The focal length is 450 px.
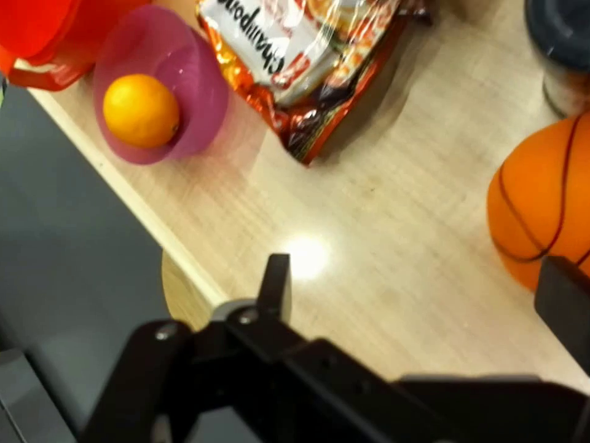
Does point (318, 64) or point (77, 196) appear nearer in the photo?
point (318, 64)

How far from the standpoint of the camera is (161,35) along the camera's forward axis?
369mm

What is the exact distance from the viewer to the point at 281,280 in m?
0.135

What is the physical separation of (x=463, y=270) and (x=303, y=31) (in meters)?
0.182

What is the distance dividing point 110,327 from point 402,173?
1.931 meters

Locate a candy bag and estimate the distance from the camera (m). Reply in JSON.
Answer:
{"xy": [307, 55], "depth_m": 0.288}

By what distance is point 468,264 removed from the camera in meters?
0.273

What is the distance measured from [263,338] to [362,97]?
23.8 cm

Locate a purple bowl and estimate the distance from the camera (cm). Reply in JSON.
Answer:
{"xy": [203, 93], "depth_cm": 34.5}

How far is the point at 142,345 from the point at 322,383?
0.143 feet

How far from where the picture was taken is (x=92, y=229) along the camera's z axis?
1.975 metres

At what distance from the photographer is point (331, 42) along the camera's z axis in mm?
280

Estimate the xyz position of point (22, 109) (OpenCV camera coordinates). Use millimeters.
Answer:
(-1251, -515, 2198)

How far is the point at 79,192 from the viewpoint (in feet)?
6.570

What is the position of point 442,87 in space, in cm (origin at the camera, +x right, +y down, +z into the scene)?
(9.3, -8.5, 27.9)

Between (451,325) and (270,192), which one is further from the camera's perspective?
(270,192)

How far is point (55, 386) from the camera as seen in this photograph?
7.337 feet

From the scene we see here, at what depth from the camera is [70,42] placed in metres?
0.371

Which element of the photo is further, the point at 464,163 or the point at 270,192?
the point at 270,192
